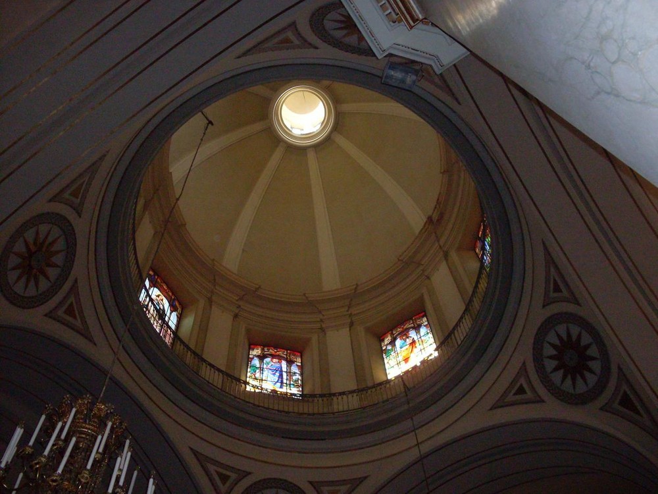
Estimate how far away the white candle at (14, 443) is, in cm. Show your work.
Edge pixels: (21, 427), (8, 462)
Actual size ~ 30.3 cm
Size in the image = sqrt((21 - 8)**2 + (462 - 427)**2) = 37 px
Focal length ~ 560 px
Depth = focal length * actual size / size in the image = 560 * 30.3 / 37 = 458.6 cm
